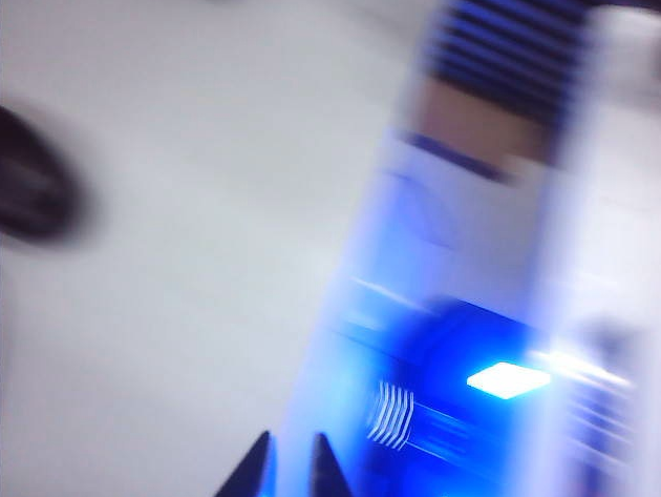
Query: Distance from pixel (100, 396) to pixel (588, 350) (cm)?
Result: 29.9 cm
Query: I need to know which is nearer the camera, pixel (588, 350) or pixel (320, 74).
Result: pixel (588, 350)
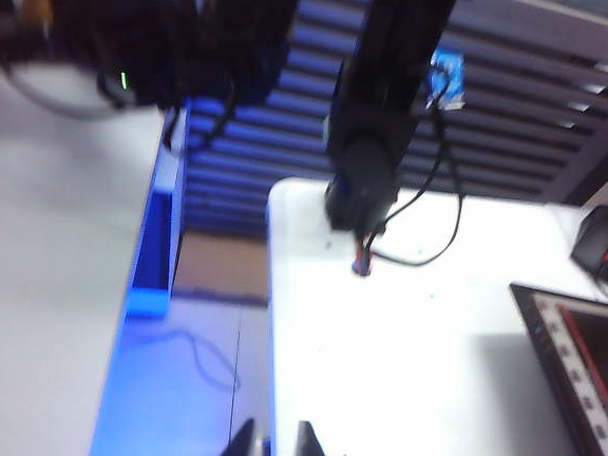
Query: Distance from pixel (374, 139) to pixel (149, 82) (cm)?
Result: 16.5 cm
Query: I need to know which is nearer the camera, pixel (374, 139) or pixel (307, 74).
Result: pixel (374, 139)
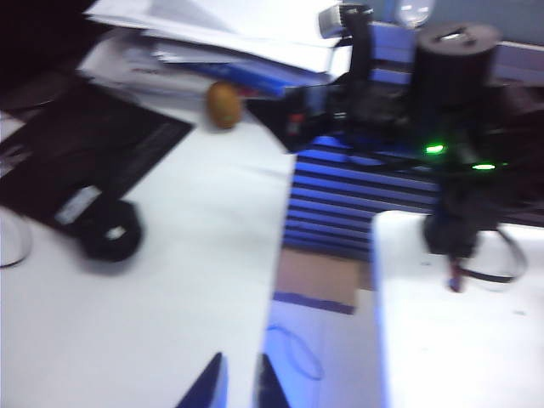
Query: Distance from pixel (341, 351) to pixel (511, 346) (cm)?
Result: 84.8 cm
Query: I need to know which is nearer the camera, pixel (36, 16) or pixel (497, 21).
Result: pixel (36, 16)
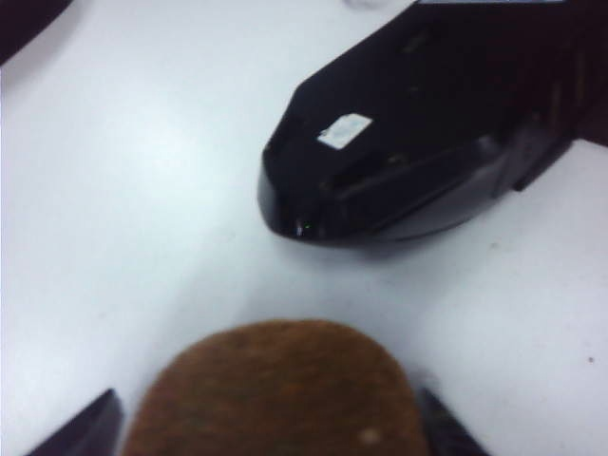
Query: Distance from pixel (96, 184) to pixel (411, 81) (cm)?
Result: 12.0 cm
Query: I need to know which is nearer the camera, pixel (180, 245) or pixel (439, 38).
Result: pixel (439, 38)
